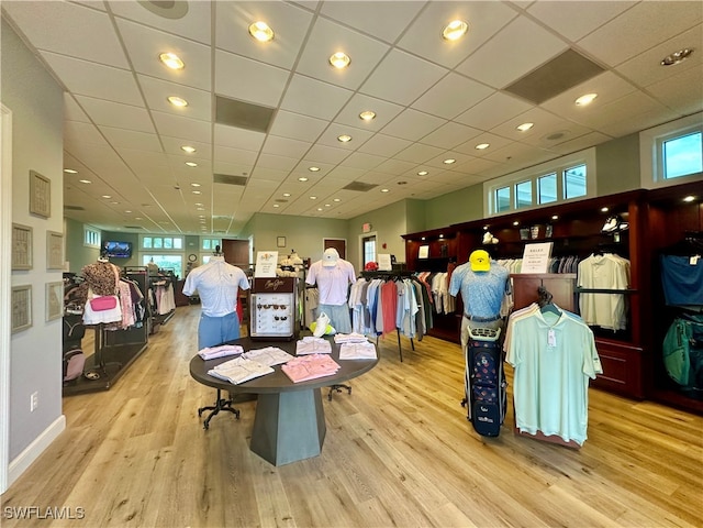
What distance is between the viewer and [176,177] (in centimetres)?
526

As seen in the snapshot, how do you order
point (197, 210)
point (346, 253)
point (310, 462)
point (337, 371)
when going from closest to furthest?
point (337, 371)
point (310, 462)
point (197, 210)
point (346, 253)

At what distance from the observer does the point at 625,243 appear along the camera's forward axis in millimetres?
3430

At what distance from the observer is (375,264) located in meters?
5.28

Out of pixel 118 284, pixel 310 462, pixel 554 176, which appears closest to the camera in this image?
pixel 310 462

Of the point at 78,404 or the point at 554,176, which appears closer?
the point at 78,404

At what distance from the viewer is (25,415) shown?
2.03 m

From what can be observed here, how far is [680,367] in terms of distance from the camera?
2.84 meters

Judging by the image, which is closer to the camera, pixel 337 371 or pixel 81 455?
pixel 337 371

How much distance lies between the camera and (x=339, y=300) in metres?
3.56

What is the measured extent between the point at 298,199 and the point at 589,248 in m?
5.70

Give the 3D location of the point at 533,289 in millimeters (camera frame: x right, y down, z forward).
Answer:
(1583, 225, 2486)

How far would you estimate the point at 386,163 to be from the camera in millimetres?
4629

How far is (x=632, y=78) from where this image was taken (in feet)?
8.30

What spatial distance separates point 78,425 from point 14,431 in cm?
75

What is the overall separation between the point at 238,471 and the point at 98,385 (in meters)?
2.55

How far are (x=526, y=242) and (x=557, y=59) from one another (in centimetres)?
283

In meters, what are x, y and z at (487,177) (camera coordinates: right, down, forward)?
(2.53, -1.61, 5.32)

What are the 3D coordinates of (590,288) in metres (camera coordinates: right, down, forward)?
(2.87, 0.30, 3.43)

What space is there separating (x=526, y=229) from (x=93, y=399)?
241 inches

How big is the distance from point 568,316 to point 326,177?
431cm

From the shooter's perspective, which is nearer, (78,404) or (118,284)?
(78,404)

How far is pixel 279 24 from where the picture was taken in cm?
195
